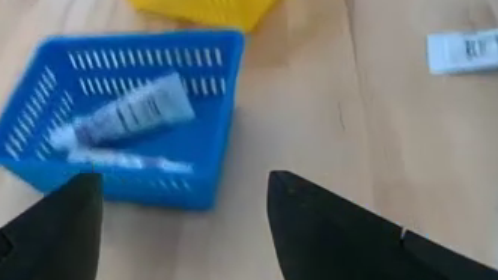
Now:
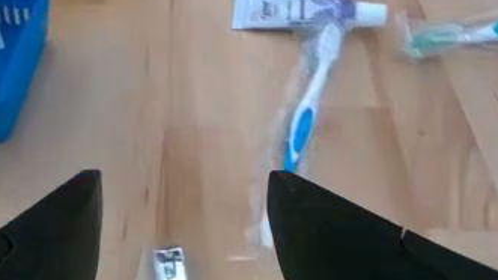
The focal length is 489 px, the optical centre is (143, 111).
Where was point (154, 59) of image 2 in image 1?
[348, 115]
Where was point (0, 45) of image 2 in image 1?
[191, 115]
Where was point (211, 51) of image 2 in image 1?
[412, 101]
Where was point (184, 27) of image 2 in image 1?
[376, 79]
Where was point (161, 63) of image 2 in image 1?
[358, 119]
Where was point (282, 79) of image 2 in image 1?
out of view
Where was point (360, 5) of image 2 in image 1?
out of view
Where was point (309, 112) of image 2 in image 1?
out of view
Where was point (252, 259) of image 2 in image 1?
out of view
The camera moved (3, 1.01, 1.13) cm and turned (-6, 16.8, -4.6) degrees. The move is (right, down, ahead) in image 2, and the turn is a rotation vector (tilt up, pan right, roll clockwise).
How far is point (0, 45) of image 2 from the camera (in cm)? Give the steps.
In image 1: (191, 115)
Lens distortion: small
Corrected for the turn = (191, 115) rotated by (6, -16.8, 4.6) degrees = (48, 61)
Disparity in x = 48 - 0 = 48 px
Pixels from centre = 48 - 143 = -95 px
Depth = (focal length · move right - pixels from centre · move ahead) / disparity = (489 · 3 - (-95) · 1.13) / 48 = (1467 - (-107.35)) / 48 = 1574.35 / 48 = 32.8 cm
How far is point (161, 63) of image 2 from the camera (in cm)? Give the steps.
In image 1: (358, 119)
Lens distortion: small
Corrected for the turn = (358, 119) rotated by (6, -16.8, 4.6) degrees = (204, 79)
Disparity in x = 204 - 161 = 43 px
Pixels from centre = 204 - 143 = 61 px
Depth = (focal length · move right - pixels from centre · move ahead) / disparity = (489 · 3 - 61 · 1.13) / 43 = (1467 - 68.93) / 43 = 1398.07 / 43 = 32.5 cm
